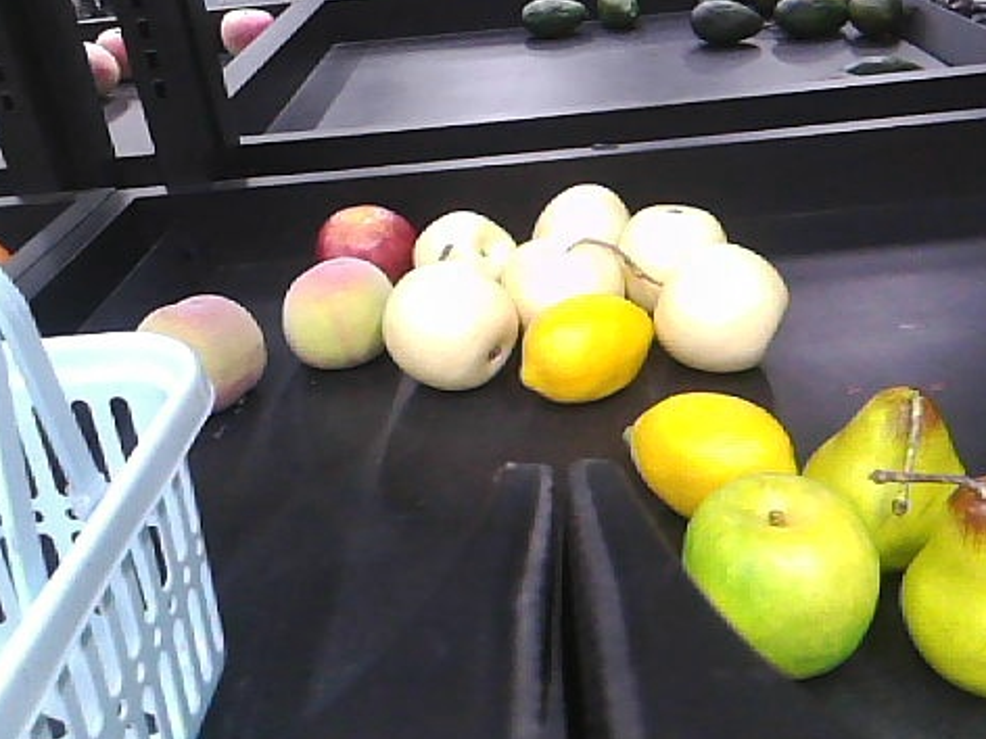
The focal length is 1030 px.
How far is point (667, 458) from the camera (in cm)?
51.2
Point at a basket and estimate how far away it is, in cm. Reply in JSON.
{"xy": [59, 637], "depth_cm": 29.2}
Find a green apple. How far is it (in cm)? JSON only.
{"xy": [778, 550], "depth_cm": 40.9}
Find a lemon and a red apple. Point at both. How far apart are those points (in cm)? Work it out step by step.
Lemon: at (694, 441), depth ≈ 50.6 cm
Red apple: at (370, 232), depth ≈ 77.0 cm
Gap in the image plane ≈ 23.5 cm
Depth gap = 77.0 − 50.6 = 26.4 cm
Distance = √(gap in the image plane² + depth gap²) = √(23.5² + 26.4²) = 35.3 cm
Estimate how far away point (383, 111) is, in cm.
127.5
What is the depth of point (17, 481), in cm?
29.8
